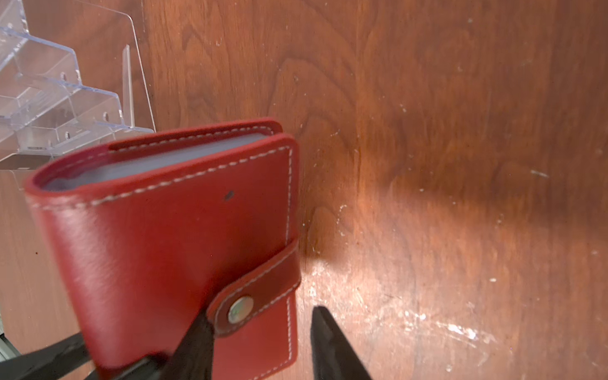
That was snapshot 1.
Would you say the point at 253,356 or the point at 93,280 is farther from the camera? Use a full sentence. Ranking the point at 253,356 and the point at 93,280 by depth, the farther comes out as the point at 253,356.
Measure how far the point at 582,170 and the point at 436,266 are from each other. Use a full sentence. The segment joining the point at 582,170 and the point at 436,266 has a length of 5.9 centimeters.
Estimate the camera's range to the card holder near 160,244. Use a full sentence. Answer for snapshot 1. Along the camera's viewing axis, the card holder near 160,244 is 7.1 centimeters out.
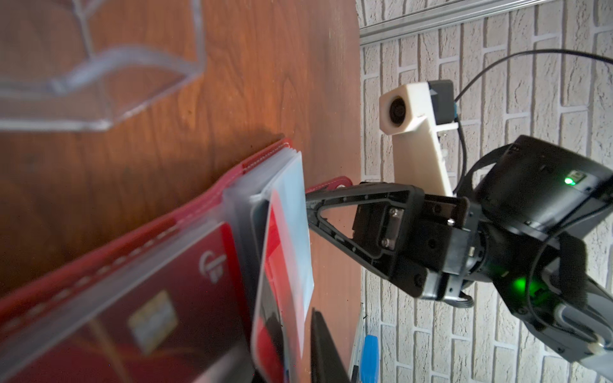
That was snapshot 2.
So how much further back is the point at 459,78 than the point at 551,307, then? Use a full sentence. From the camera, the point at 459,78 is more distant than the point at 551,307 by 37.2 centimeters.
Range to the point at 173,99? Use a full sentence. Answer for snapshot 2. The camera is separated from the point at 173,99 by 6.7 centimeters.
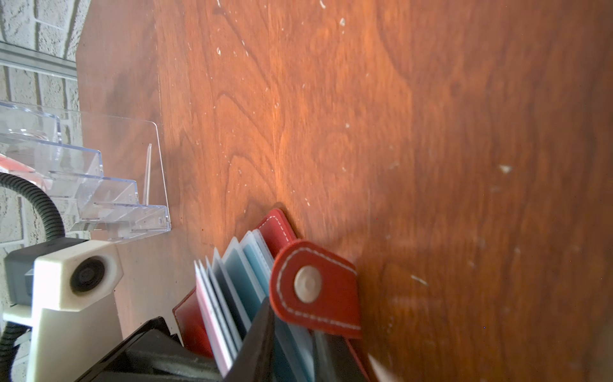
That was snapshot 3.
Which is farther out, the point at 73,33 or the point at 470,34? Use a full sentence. In this photo, of the point at 73,33 and the point at 470,34, the more distant one is the point at 73,33.
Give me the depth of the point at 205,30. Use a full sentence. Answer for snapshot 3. In camera coordinates, the point at 205,30 has a depth of 15.0 centimeters.
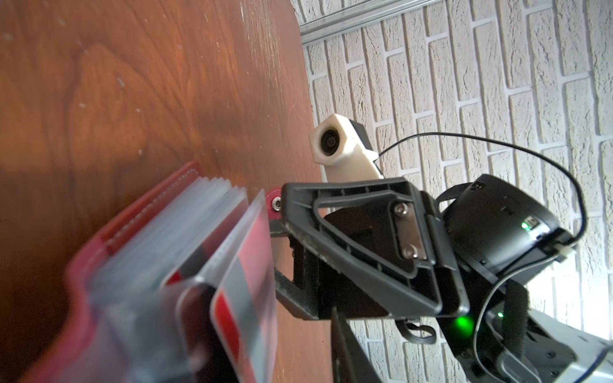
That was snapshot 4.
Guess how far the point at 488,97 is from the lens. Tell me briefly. The point at 488,97 sits 48.3 centimeters from the camera.
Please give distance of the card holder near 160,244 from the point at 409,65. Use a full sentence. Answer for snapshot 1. The card holder near 160,244 and the point at 409,65 sit about 11.5 centimeters from each other.
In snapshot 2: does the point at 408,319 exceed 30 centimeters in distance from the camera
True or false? True.
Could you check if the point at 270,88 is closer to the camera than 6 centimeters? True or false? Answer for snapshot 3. False.
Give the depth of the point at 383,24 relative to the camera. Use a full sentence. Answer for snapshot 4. The distance between the lens and the point at 383,24 is 52.5 centimeters.
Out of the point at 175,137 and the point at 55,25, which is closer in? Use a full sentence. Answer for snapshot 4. Between the point at 175,137 and the point at 55,25, the lens is nearest to the point at 55,25.
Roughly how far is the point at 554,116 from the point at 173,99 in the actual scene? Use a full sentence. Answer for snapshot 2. Between the point at 554,116 and the point at 173,99, the distance is 75.3 centimeters.
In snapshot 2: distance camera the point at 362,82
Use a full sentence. Seen from the camera, the point at 362,82 lies at a depth of 62.8 centimeters.
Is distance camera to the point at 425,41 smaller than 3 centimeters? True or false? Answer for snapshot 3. False.
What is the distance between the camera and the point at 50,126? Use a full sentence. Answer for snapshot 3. Looking through the camera, the point at 50,126 is about 16.4 centimeters away.
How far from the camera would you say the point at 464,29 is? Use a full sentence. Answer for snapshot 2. Measured from the camera, the point at 464,29 is 53.3 centimeters away.
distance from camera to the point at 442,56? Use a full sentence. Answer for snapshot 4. The camera is separated from the point at 442,56 by 50.0 centimeters.
